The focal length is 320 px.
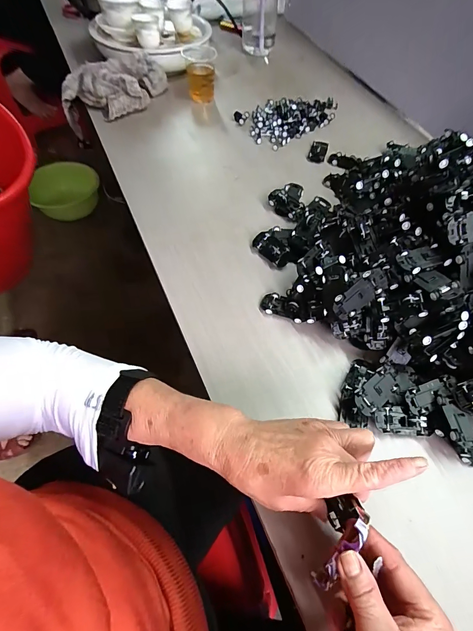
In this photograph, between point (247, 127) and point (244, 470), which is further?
point (247, 127)

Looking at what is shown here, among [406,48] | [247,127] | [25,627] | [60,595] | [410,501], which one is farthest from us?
[406,48]

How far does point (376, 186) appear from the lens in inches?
19.13

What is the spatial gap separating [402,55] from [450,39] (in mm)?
169

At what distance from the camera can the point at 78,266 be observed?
147.6 cm

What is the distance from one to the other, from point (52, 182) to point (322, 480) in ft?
5.352

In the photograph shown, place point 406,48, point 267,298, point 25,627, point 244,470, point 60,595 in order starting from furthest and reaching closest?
point 406,48 → point 267,298 → point 244,470 → point 60,595 → point 25,627

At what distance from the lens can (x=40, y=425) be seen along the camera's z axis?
0.320 meters

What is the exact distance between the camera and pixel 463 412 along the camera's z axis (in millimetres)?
302

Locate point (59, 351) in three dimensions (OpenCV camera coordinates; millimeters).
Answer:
(-161, 38, 319)

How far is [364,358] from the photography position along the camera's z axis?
0.377 meters

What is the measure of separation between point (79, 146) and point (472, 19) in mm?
1666

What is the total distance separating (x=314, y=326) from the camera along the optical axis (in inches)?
15.94

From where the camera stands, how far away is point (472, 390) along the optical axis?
0.985 ft

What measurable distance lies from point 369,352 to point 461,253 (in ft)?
0.470

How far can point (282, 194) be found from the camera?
53.3 centimetres

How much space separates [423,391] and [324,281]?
0.166 m

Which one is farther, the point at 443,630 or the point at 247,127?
the point at 247,127

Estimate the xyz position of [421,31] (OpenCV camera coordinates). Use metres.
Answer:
(0.681, -1.005, 1.246)

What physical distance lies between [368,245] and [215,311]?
0.208 m

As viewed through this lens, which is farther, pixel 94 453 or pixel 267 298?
pixel 267 298

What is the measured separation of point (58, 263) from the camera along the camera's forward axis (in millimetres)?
1463

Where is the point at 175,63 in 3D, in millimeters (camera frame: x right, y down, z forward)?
(-112, -487, 731)
